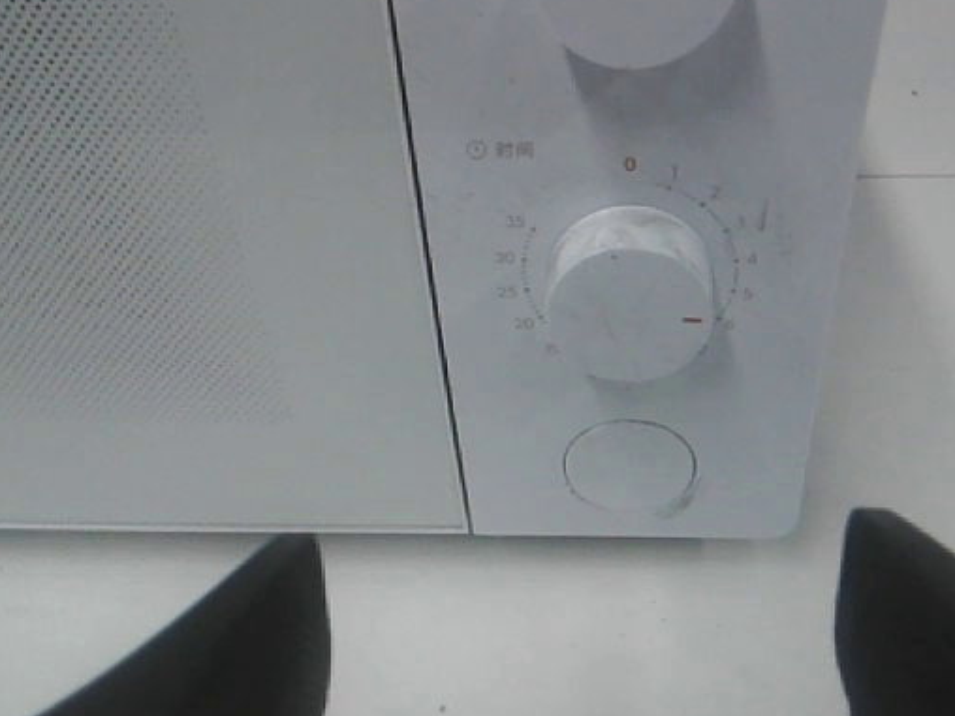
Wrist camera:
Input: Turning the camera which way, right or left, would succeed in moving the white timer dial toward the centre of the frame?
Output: right
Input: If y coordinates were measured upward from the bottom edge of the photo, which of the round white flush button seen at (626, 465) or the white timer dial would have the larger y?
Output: the white timer dial
